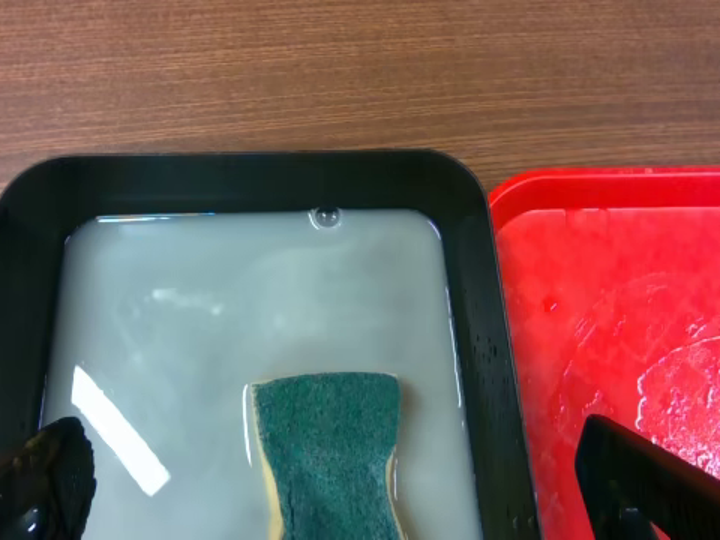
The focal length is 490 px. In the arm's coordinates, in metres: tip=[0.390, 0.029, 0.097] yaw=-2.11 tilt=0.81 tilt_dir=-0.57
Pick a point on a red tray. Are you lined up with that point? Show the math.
Red tray: at (656, 257)
Where the gripper would land if lowered vertically: (325, 446)
Error right in the image: about 0.156 m
Error up in the image: about 0.084 m
Image right, in the arm's axes = (cos(yaw), sin(yaw)) = (cos(-2.11), sin(-2.11)) = (-0.513, -0.858)
Image up, in the arm's axes = (-sin(yaw), cos(yaw)) = (0.858, -0.513)
Move = error right * image right + error up * image up = 0.156 * (-0.513, -0.858) + 0.084 * (0.858, -0.513) = (-0.008, -0.177) m
New position = tip + move = (0.390, 0.029) + (-0.008, -0.177) = (0.382, -0.148) m
Distance to move = sqrt((-0.008)^2 + (-0.177)^2) = 0.177 m
Lined up (within 0.02 m)? 0.177 >= 0.02, so no
